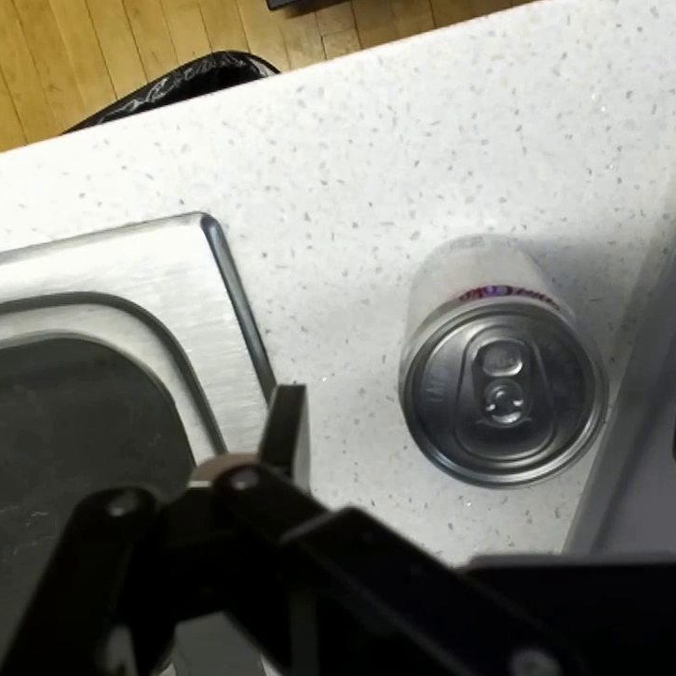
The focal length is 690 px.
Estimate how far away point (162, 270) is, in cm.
28.8
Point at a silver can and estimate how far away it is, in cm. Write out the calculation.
Position in the image: (501, 369)
Edges: (407, 423), (571, 312)
Size in pixels = √((571 − 407)² + (423 − 312)²) = 198 px
True size ≈ 5.2 cm
Distance from the camera = focal length × true size / size in pixels = 690 × 5.2 / 198 = 18.1 cm
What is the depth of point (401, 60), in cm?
26.0
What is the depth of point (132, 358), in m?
0.30
